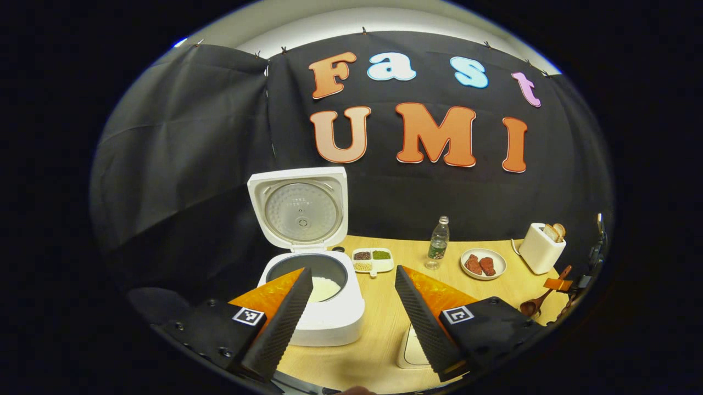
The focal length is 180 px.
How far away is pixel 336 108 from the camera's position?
0.75 m

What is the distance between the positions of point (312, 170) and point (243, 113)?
71.4cm

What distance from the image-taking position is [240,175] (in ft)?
2.41

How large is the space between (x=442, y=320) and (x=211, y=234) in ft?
2.78

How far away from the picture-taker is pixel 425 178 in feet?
2.43

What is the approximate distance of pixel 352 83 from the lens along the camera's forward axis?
2.212ft

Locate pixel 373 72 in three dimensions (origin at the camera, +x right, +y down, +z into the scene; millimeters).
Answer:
(104, -690, 623)

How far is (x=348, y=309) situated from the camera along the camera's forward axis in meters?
0.25

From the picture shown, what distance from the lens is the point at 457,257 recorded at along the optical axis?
0.60 meters

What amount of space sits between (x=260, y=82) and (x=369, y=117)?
750mm

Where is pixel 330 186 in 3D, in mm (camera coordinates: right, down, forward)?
(-49, -33, 390)

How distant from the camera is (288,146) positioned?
918 millimetres

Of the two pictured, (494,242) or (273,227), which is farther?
(494,242)

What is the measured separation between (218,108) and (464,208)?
1.30 meters

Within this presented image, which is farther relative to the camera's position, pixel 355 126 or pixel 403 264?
pixel 355 126

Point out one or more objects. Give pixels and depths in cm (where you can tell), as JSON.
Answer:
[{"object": "toaster", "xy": [541, 247]}, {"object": "desk", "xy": [384, 329], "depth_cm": 31.8}, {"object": "rice cooker", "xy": [316, 307], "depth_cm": 25.0}, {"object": "small sectioned dish", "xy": [373, 259], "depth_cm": 63.7}, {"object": "water bottle", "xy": [438, 245]}]

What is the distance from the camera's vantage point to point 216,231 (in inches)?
23.66

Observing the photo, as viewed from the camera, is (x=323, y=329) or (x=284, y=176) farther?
(x=284, y=176)
